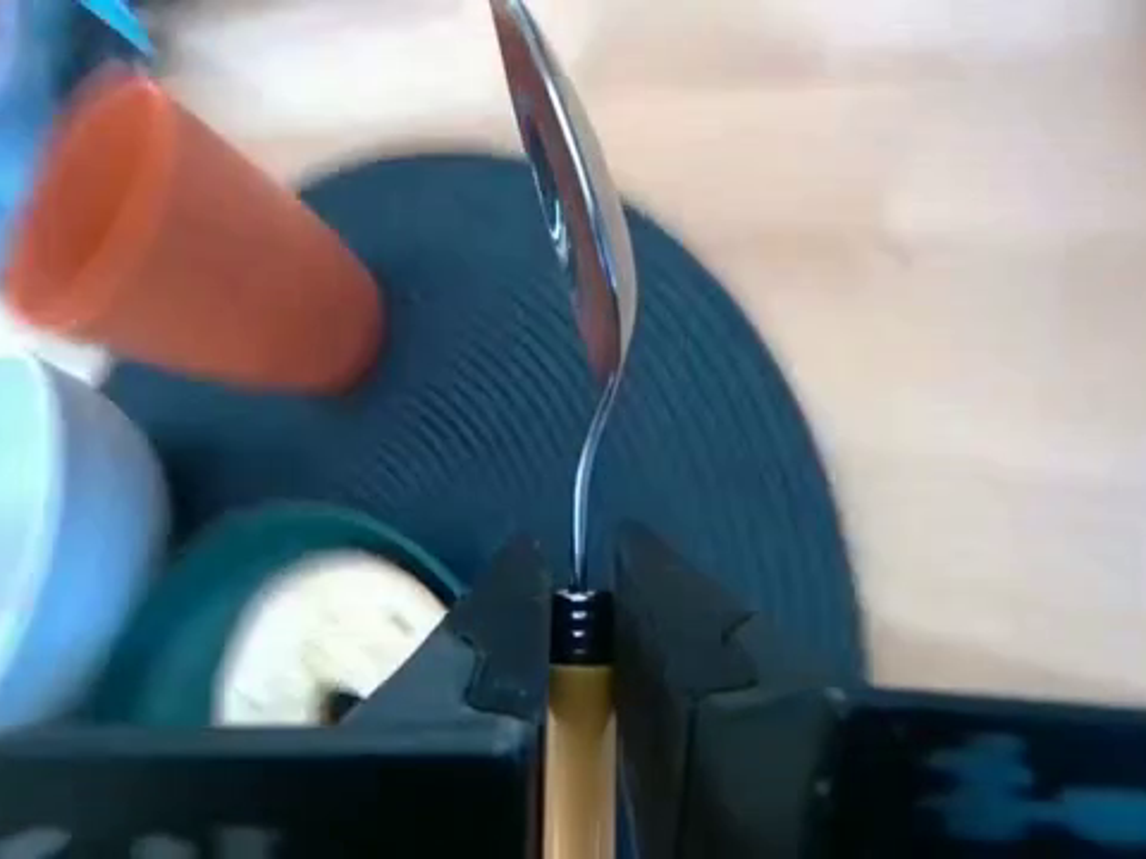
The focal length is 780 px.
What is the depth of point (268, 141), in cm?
36.5
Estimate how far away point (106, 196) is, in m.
0.262
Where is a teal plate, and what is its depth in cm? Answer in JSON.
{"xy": [256, 540], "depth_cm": 25.7}
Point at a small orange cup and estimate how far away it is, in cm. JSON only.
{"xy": [182, 266], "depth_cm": 21.6}
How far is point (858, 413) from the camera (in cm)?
18.9
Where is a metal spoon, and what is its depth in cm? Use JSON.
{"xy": [578, 199], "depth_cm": 10.5}
